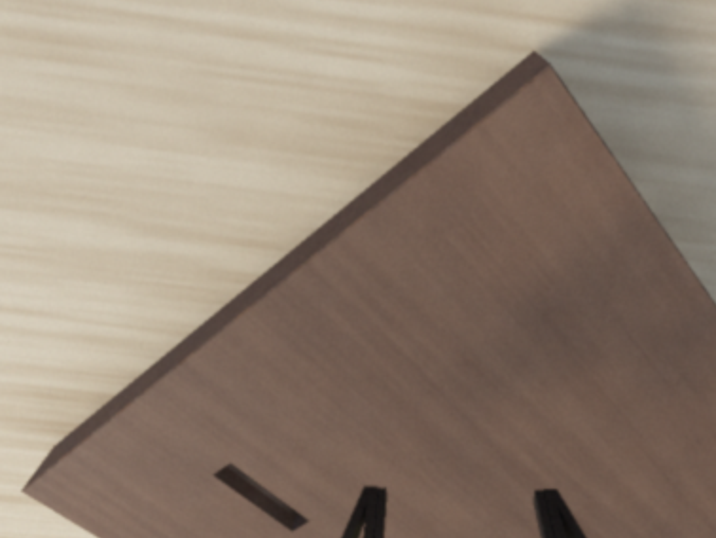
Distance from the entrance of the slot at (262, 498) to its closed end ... 6 mm
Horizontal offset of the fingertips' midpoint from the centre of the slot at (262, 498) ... 64 mm
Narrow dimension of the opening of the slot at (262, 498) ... 8 mm
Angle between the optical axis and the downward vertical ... 29°
